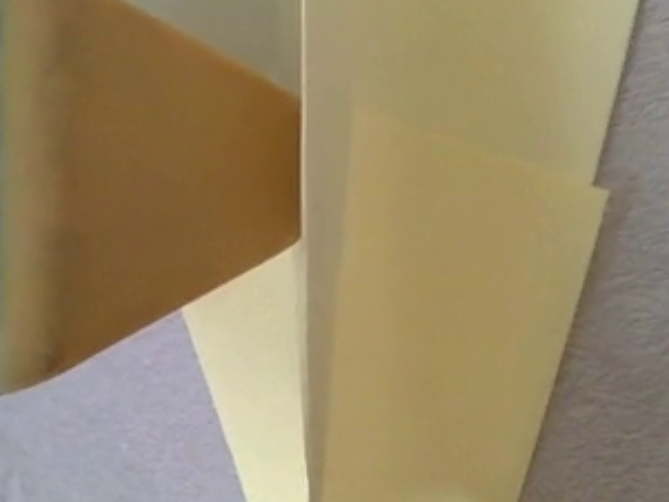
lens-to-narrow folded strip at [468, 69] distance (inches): 4.3
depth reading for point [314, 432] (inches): 5.0
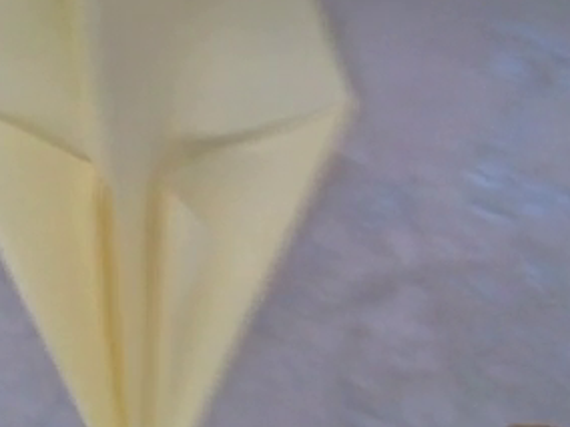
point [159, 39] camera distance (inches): 9.4
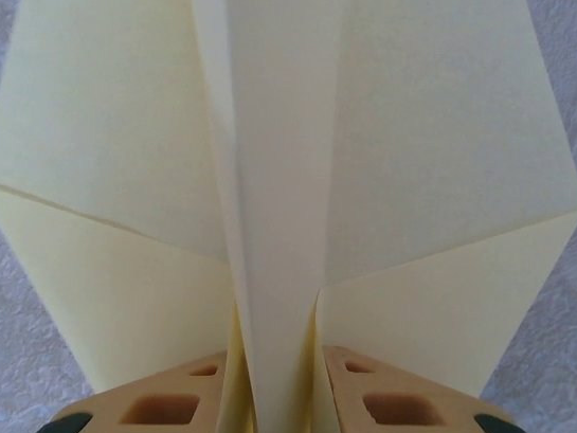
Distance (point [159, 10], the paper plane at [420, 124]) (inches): 2.6
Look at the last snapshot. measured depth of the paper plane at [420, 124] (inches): 3.6
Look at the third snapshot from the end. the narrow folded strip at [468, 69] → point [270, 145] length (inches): 1.3
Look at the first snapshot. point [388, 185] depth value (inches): 4.6
